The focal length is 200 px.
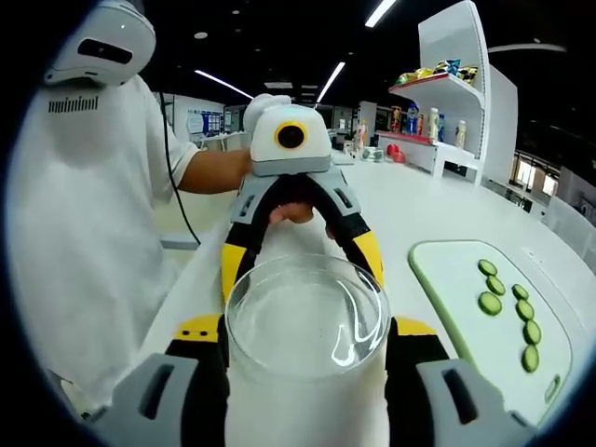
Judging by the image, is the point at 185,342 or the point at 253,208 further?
the point at 253,208

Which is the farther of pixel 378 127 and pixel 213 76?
pixel 378 127

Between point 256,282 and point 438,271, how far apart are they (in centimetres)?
18.7

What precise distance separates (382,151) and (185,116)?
6367 millimetres

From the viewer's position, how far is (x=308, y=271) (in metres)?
0.156

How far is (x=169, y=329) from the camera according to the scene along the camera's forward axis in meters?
0.109

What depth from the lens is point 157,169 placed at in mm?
268

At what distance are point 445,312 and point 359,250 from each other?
0.102m

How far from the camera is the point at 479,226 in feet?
0.995

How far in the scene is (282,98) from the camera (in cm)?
17.5

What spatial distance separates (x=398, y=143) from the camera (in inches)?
41.14

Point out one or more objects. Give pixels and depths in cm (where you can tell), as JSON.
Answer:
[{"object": "white shirt", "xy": [84, 223]}, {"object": "petri dish", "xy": [306, 316], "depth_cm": 12.9}]

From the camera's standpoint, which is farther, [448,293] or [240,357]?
[448,293]

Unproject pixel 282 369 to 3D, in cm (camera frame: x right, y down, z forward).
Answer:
(-1.6, 8.6, 9.2)

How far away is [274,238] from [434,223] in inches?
10.84

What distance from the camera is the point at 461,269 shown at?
0.591 feet

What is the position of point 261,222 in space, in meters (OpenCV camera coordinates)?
(-0.045, -0.002, 0.175)

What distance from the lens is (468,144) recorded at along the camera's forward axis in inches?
30.30
